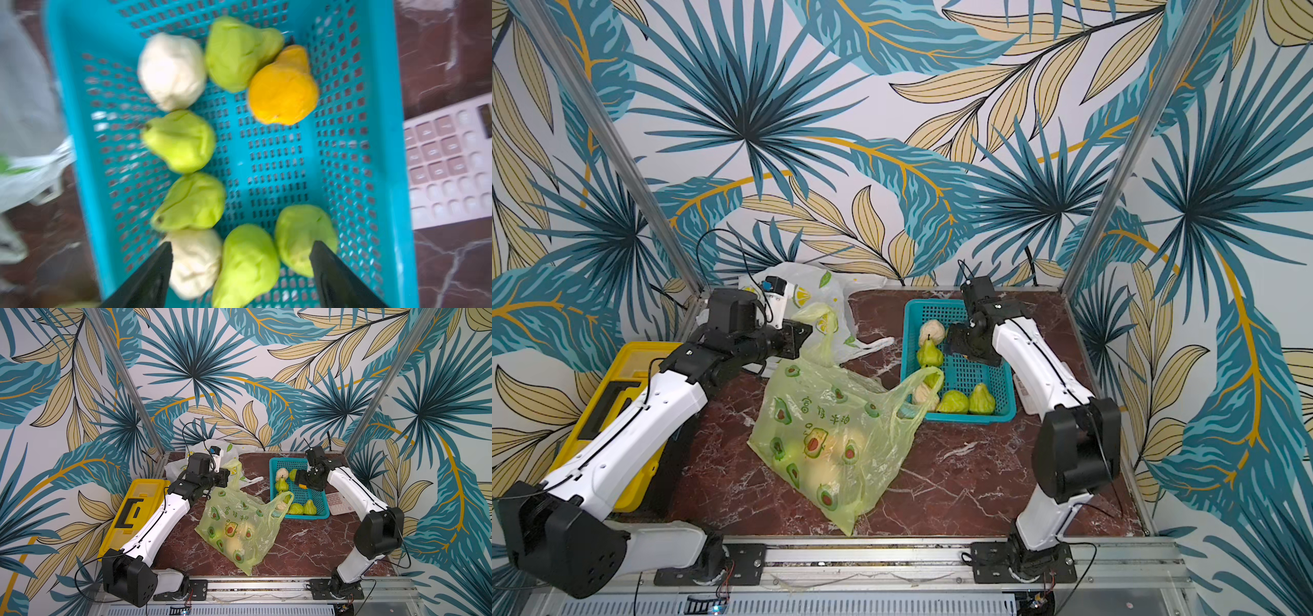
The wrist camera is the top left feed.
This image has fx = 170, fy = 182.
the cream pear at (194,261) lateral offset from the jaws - Left by 0.055 m
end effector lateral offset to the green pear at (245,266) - Right by 0.003 m
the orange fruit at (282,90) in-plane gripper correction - Right by 0.037 m and up by 0.063 m
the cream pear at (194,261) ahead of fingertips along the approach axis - 0.060 m
